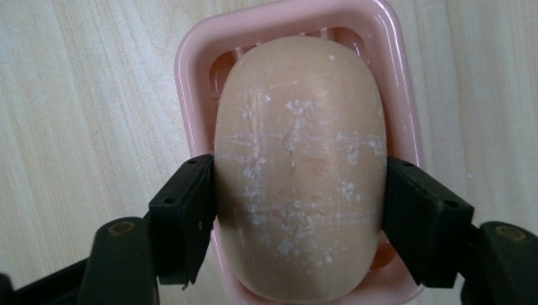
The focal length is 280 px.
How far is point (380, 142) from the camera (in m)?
0.08
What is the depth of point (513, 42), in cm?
12.5
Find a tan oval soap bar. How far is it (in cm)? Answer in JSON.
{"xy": [301, 142], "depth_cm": 7.4}
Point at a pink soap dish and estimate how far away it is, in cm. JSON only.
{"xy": [355, 22], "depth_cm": 10.1}
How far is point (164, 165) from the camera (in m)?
0.14
